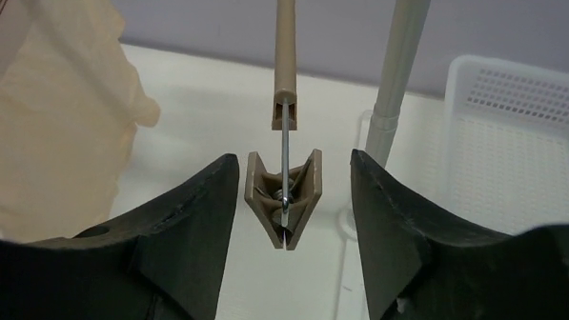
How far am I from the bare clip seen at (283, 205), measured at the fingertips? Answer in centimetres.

2.1 centimetres

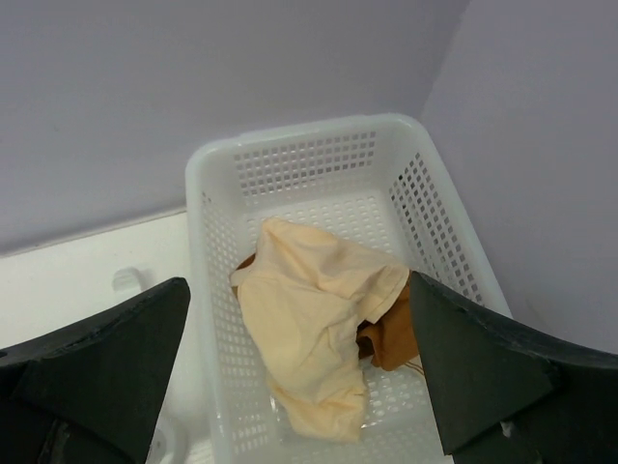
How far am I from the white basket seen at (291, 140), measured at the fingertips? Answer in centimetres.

29.7 centimetres

